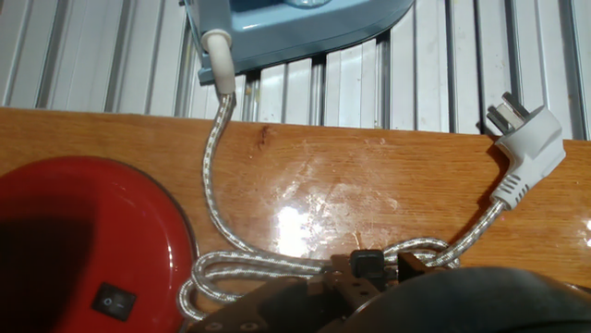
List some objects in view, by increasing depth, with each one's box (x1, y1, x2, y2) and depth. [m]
1. red round appliance: [0, 157, 195, 333], 0.228 m
2. blue clothes iron: [185, 0, 413, 83], 0.255 m

